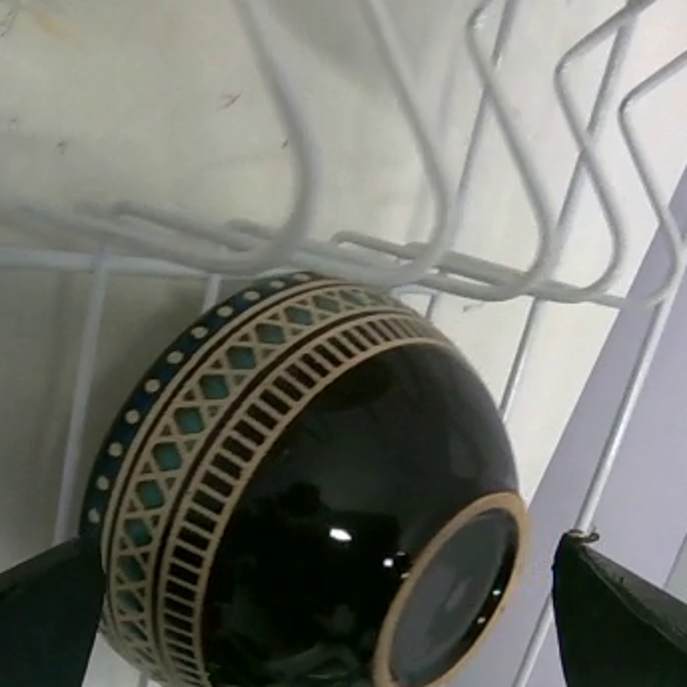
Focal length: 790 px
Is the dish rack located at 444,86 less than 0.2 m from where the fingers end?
Yes
